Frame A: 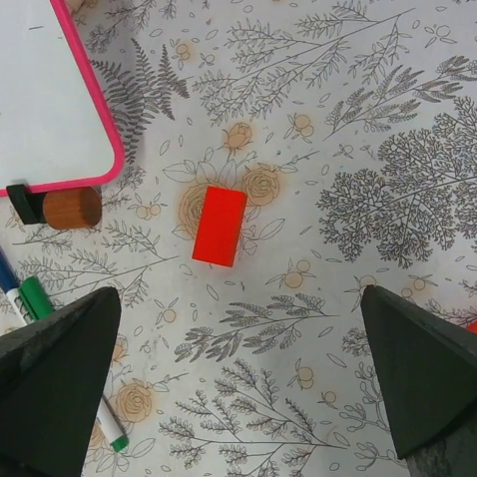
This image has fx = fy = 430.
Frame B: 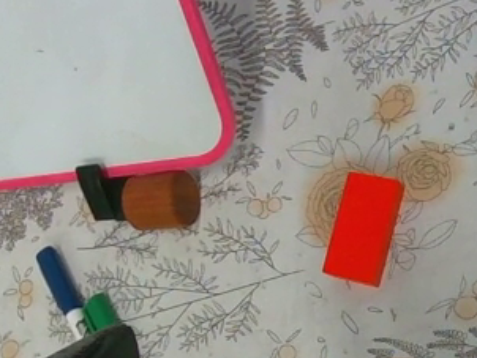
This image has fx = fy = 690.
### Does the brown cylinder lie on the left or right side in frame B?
left

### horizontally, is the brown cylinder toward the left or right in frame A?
left

